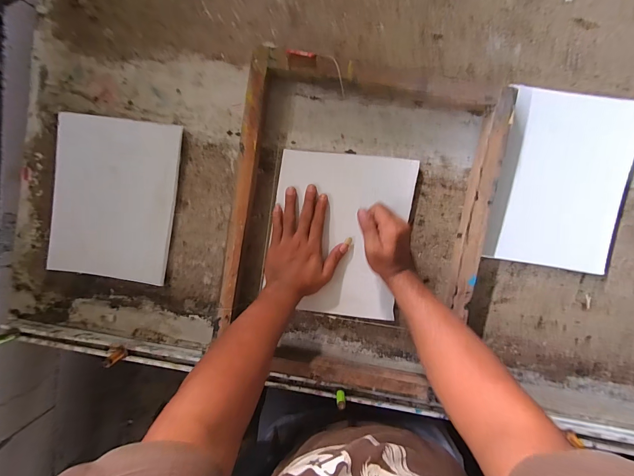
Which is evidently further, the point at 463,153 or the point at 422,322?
the point at 463,153

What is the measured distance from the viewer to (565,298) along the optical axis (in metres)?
0.546

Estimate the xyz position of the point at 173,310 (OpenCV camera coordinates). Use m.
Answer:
(-0.256, 0.128, 0.577)

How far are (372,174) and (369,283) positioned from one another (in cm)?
18.3

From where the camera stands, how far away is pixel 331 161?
1.781 feet

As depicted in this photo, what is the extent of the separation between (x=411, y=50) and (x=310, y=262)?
38.0 cm

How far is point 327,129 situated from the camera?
544 millimetres

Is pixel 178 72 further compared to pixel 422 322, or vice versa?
pixel 178 72

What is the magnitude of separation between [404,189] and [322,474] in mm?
406

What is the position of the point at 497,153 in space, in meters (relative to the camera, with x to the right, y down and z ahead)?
(0.269, -0.127, 0.488)

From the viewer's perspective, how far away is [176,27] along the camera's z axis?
0.526m

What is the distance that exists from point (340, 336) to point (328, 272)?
0.412 feet

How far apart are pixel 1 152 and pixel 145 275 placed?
57.5cm

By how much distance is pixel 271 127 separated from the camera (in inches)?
21.39

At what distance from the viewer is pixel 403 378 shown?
53.5 cm

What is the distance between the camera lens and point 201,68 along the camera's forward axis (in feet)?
1.765

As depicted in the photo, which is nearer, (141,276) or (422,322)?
(422,322)

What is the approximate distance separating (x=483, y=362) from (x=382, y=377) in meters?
0.190

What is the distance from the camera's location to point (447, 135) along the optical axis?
0.536 metres

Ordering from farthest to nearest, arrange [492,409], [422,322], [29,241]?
[29,241]
[422,322]
[492,409]

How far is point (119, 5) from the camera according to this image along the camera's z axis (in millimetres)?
529

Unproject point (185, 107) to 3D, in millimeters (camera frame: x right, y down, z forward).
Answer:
(-223, -221, 549)

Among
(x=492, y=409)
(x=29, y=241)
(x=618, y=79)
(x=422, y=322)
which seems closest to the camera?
(x=492, y=409)
